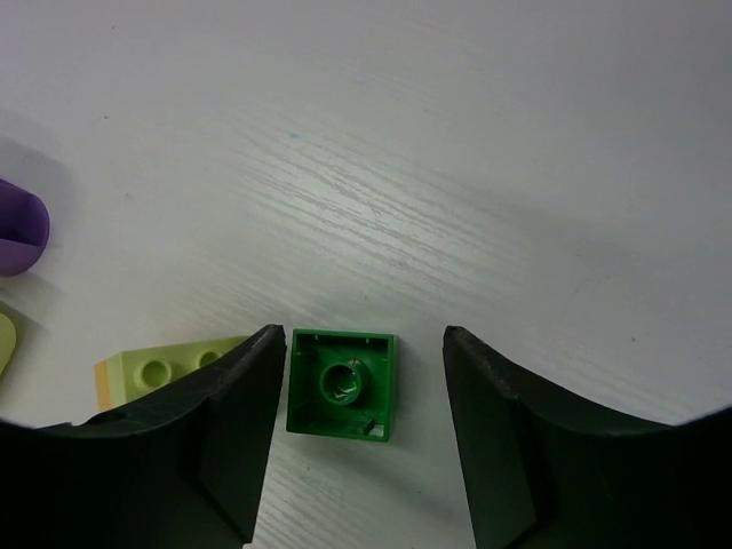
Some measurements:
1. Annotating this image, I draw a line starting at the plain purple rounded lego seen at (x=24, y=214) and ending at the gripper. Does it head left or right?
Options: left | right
right
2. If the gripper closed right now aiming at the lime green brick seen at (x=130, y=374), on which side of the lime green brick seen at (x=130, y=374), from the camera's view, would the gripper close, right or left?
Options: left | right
right
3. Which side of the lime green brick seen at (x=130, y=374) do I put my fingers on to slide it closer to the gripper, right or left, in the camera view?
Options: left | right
left
